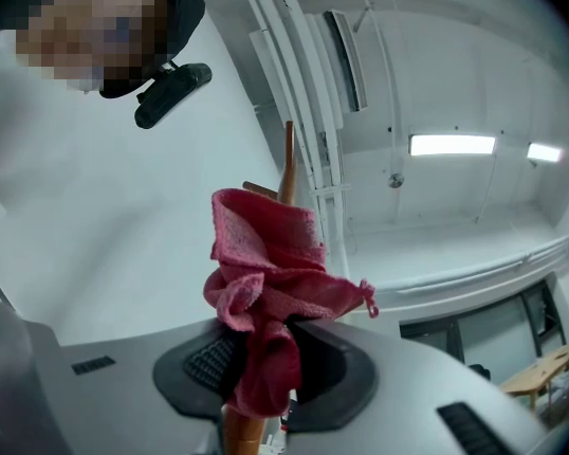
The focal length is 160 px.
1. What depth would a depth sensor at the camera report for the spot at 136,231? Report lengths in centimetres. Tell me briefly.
Somewhere near 26.1 centimetres.
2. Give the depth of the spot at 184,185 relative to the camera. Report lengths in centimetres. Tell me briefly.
41.2 centimetres from the camera.
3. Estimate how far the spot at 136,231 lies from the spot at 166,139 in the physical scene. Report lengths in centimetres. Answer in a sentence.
That's roughly 28.1 centimetres.
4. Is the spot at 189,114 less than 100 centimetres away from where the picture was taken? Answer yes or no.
yes
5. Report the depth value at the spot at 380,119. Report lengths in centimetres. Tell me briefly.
Close to 146.4 centimetres.
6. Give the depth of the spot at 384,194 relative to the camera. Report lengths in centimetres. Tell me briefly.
Depth: 200.0 centimetres.
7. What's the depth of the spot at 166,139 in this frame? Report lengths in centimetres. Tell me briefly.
Roughly 35.5 centimetres from the viewpoint.
